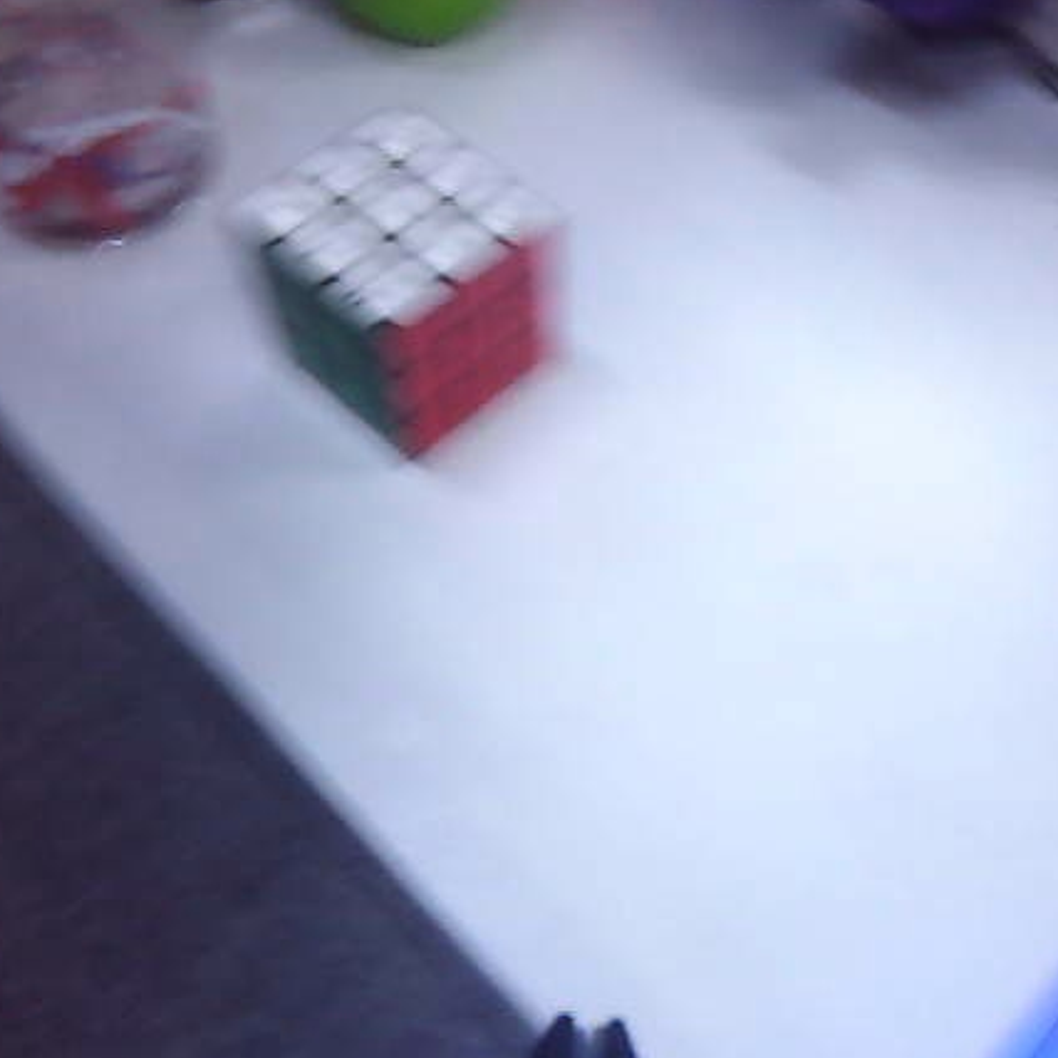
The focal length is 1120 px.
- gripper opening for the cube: 0.077 m
